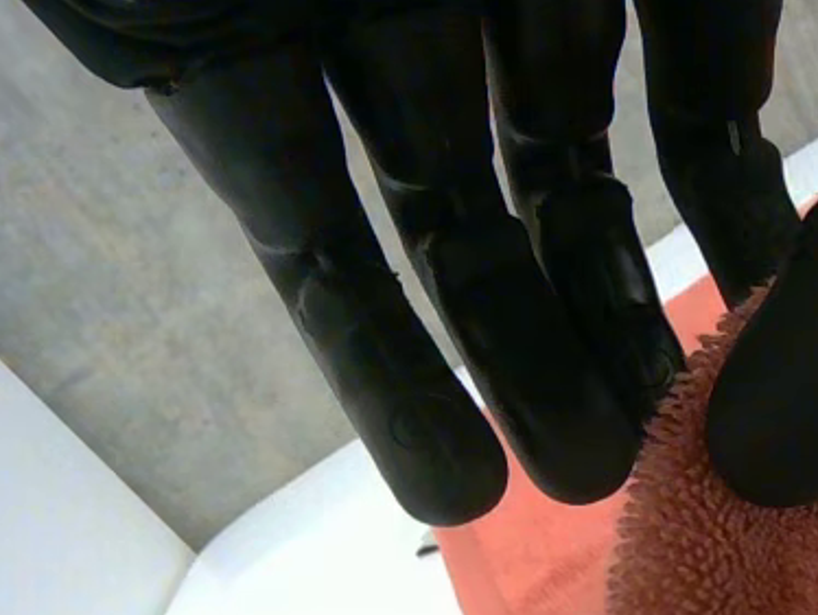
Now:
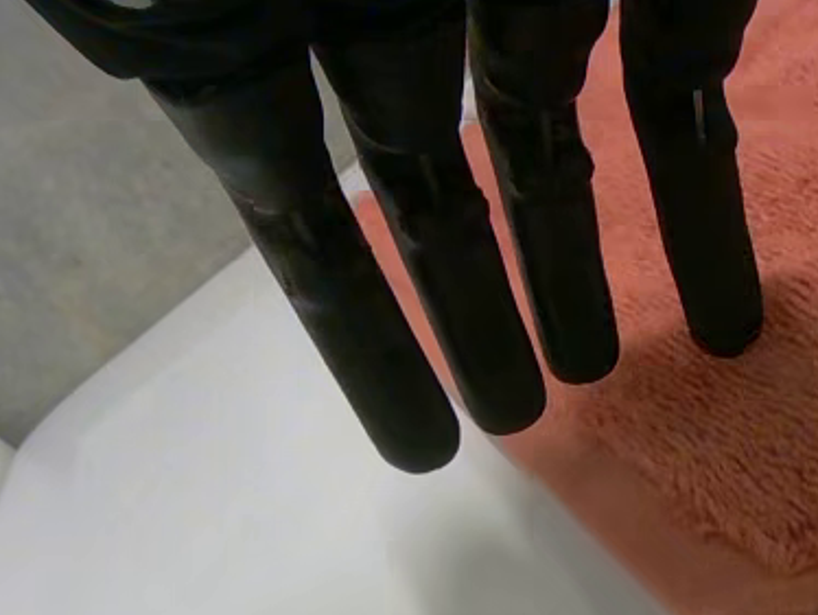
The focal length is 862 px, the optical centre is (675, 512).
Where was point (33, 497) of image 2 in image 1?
out of view
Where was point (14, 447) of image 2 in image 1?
[195, 552]
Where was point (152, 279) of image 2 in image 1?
[333, 415]
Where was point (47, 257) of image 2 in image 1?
[250, 392]
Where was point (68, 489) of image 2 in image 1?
out of view
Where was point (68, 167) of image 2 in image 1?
[281, 318]
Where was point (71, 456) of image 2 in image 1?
[227, 587]
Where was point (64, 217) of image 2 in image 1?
[270, 360]
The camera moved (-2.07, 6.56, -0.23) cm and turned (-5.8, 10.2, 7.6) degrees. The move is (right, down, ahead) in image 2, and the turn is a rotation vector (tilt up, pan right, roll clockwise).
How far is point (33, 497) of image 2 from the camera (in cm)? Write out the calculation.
Match in image 1: out of view, so can't triangulate
Depth ≈ 43.6 cm
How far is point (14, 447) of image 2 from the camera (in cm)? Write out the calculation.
Match in image 1: (195, 552)
Lens distortion: too large to triangulate
Depth ≈ 57.1 cm
